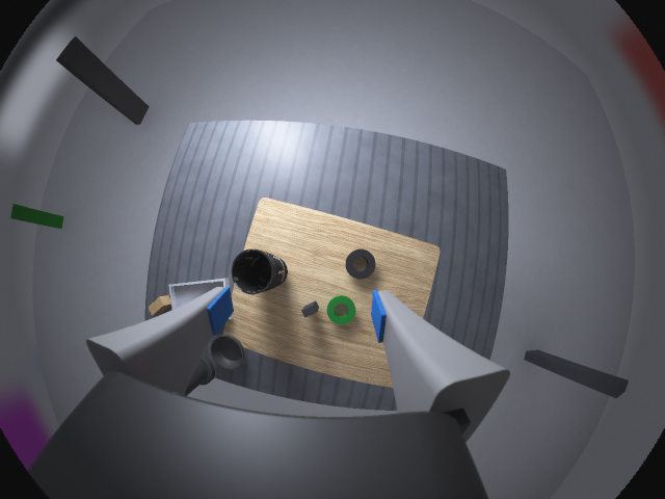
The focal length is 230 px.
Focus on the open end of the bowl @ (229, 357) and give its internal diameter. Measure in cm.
8 centimeters
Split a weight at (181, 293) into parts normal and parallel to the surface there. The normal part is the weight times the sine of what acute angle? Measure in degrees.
89°
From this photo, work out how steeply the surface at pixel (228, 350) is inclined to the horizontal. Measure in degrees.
1°
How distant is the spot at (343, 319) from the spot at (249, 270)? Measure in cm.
22 centimeters
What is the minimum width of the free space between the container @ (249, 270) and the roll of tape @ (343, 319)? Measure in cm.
11 centimeters
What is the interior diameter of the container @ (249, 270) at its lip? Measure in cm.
7 centimeters
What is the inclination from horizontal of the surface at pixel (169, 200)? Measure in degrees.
0°
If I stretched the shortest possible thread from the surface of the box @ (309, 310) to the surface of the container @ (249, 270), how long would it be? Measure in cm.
7 centimeters
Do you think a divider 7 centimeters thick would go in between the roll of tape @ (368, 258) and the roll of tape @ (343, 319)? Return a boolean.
false
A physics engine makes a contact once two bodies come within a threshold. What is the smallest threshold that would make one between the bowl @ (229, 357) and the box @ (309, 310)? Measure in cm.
17 centimeters
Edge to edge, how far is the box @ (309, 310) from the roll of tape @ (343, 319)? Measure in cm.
2 centimeters
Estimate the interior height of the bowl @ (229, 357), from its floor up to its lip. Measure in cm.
3 centimeters
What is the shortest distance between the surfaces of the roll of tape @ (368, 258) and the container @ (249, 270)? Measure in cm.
13 centimeters
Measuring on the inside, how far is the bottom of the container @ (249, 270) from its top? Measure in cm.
13 centimeters
